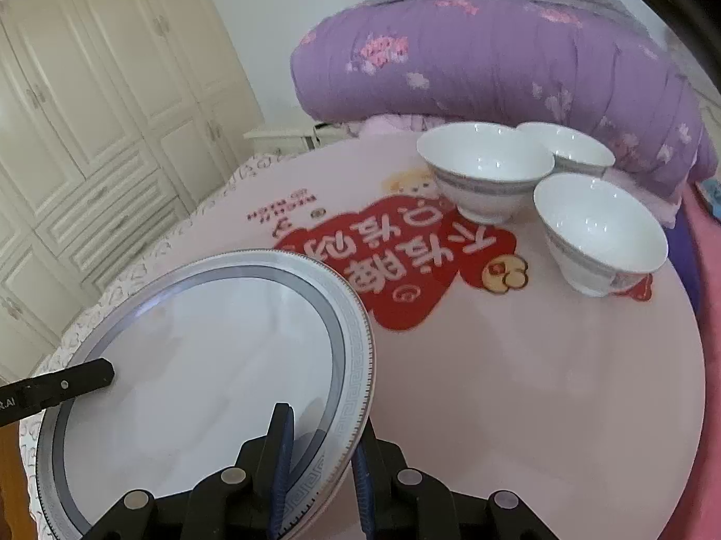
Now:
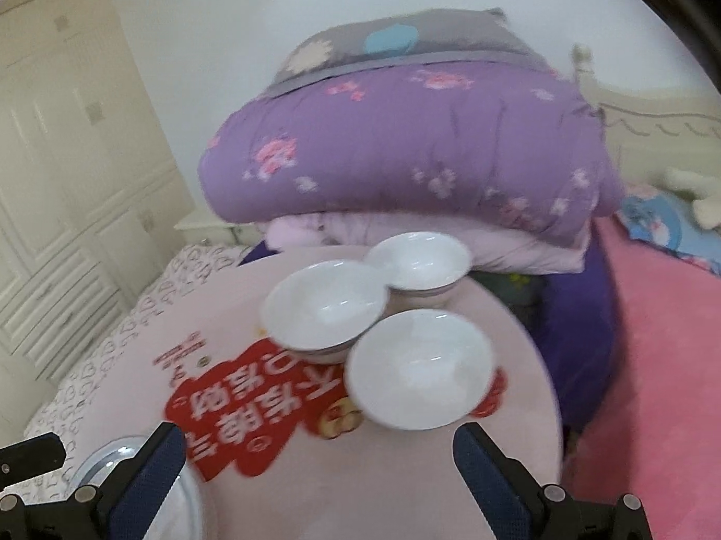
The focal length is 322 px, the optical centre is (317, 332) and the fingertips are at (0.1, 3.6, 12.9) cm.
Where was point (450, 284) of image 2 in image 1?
[604, 168]
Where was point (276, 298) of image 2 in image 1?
[430, 140]
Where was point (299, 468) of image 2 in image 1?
[469, 321]
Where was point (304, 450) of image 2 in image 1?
[470, 303]
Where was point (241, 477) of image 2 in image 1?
[387, 329]
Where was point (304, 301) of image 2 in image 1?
[458, 150]
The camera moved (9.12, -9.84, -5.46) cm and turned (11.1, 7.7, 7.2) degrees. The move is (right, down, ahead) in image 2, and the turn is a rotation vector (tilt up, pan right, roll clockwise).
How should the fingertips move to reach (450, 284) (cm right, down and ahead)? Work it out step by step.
In image 1: (604, 168)
Lens distortion: too large to triangulate
Depth: about 29.5 cm
Right of the camera: about 13.0 cm
Down from the camera: about -4.7 cm
Offset = (right, down, depth) - fingertips = (13.0, -4.7, 29.5) - (0.1, 3.6, 12.9) = (12.9, -8.3, 16.6) cm
Between the fingers? no
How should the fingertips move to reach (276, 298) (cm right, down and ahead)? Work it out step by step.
In image 1: (430, 140)
Lens distortion: too large to triangulate
Depth: about 34.4 cm
Right of the camera = (x - centre x) * depth / focal length = (276 - 317) * 34.4 / 322 = -4.4 cm
Down from the camera = (y - centre y) * depth / focal length = (298 - 332) * 34.4 / 322 = -3.6 cm
Offset = (right, down, depth) - fingertips = (-4.4, -3.6, 34.4) - (0.1, 3.6, 12.9) = (-4.5, -7.2, 21.5) cm
Between the fingers? no
